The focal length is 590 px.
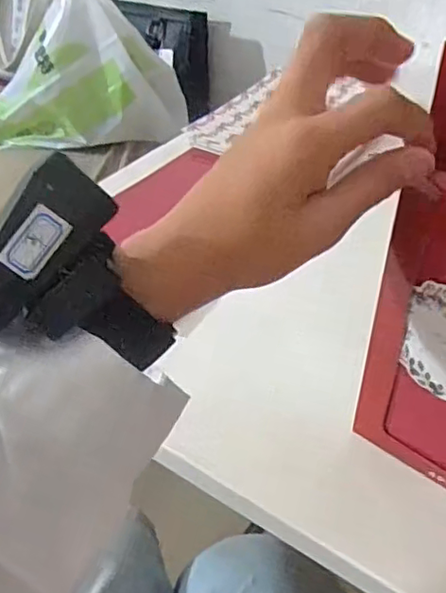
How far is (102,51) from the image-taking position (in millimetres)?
853

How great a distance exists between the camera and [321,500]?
1.194 ft

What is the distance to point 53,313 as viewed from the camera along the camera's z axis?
207 mm

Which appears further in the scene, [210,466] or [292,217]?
[210,466]

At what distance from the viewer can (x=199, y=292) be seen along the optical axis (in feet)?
0.792

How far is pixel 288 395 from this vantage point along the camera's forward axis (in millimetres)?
375

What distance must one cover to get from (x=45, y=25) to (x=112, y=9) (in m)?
0.101

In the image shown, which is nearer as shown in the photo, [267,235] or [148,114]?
[267,235]

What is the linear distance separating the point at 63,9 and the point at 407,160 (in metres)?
0.745

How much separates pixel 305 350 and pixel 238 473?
88 millimetres

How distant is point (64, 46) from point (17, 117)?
0.139 m

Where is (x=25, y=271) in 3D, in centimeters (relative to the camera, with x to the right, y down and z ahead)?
(-6.7, -0.9, 19.8)

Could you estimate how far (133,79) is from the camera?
0.883 metres

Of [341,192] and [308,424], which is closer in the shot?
[341,192]

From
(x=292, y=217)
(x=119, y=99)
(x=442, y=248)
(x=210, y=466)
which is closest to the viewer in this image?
(x=292, y=217)

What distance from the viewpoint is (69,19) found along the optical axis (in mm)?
827

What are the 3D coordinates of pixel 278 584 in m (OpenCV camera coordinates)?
(0.036, 0.186, 0.380)

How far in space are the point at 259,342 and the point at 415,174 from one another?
165 millimetres

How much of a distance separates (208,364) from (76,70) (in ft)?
2.153

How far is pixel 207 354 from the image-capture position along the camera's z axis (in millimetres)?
362

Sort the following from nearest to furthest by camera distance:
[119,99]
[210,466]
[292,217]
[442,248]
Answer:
[292,217]
[442,248]
[210,466]
[119,99]

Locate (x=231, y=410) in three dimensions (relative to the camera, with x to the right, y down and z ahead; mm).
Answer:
(5, 71, 365)

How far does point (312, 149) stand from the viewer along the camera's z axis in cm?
22.3
